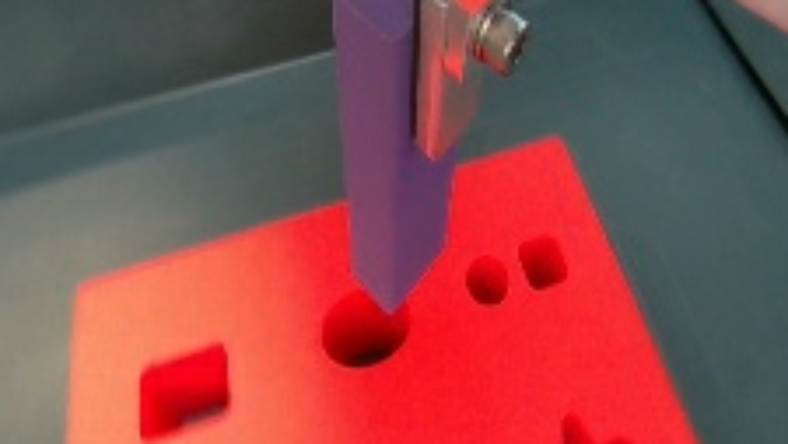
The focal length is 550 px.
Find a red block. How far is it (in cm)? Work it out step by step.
Pixel: (250, 431)
Endpoints: (71, 393), (674, 393)
Apparent size = 674 - 71 = 603 px
Actual size ≈ 23.6 cm
Distance from the camera = focal length · actual size / apparent size = 550 · 23.6 / 603 = 21.5 cm
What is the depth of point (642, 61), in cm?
35.0
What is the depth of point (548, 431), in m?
0.203
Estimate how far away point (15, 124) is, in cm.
34.1
